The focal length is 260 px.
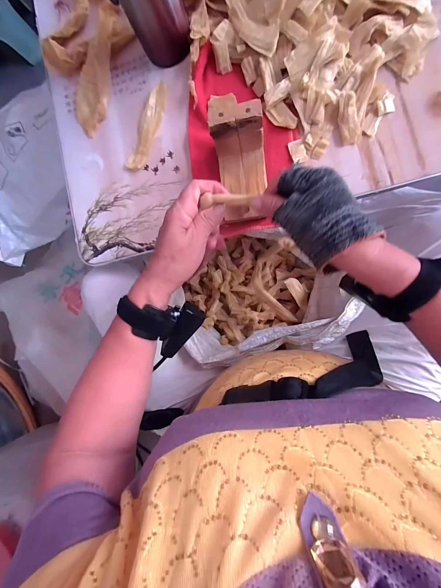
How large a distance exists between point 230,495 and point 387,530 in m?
0.083

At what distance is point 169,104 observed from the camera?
1.260 ft

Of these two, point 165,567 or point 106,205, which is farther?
point 106,205

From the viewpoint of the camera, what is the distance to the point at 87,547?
0.174 m

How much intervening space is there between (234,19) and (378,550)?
529mm

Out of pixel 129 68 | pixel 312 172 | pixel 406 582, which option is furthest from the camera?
pixel 129 68

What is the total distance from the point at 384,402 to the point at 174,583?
0.596 ft

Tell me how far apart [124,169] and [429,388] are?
53.3cm

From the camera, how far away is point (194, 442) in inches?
7.82

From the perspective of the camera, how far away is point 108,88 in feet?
1.304

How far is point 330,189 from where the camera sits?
23.1 cm

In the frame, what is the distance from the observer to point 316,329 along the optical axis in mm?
401

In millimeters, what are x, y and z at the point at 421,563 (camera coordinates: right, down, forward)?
(92, 123, 121)

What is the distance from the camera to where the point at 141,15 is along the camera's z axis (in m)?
0.327

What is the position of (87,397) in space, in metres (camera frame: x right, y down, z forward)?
(-0.135, 0.105, 0.267)

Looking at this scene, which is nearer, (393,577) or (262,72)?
(393,577)

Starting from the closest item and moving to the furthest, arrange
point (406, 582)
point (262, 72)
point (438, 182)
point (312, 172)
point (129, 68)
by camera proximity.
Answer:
point (406, 582) < point (312, 172) < point (262, 72) < point (129, 68) < point (438, 182)

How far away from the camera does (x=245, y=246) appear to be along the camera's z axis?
0.507 m

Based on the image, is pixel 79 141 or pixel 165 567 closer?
pixel 165 567

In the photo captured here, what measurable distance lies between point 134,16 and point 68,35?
0.508 ft

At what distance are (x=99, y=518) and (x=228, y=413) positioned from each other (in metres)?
0.124

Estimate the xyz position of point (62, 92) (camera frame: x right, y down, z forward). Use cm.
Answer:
(-24.8, -31.5, 41.4)

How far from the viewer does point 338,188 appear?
23.2cm
